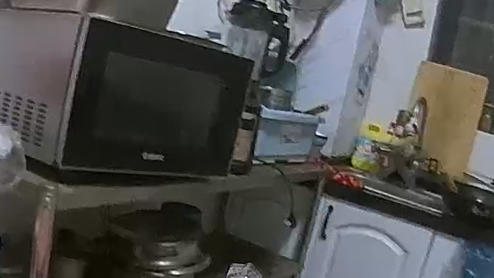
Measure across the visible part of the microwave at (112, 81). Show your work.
Actual size ≈ 25.9 cm
Endpoints: (91, 173), (126, 23)
Size in the image = √((126 − 91)² + (173 − 23)²) = 154 px
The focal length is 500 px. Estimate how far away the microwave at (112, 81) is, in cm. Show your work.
Depth = focal length × actual size / size in the image = 500 × 25.9 / 154 = 84.1 cm
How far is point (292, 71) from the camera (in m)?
1.696
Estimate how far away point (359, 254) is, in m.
1.707
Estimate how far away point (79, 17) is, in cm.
74.9
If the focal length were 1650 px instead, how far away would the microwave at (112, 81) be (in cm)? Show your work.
Depth = focal length × actual size / size in the image = 1650 × 25.9 / 154 = 277.5 cm
